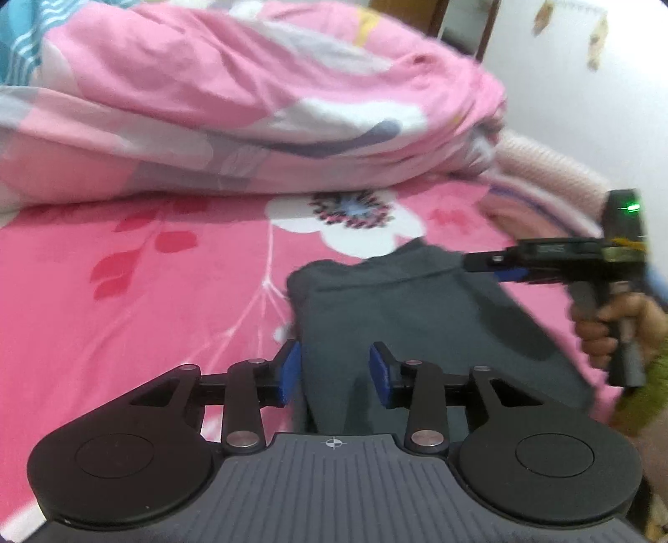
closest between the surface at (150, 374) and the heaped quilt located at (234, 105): The surface at (150, 374).
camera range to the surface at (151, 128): 259 millimeters.
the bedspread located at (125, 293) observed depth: 220 millimeters.
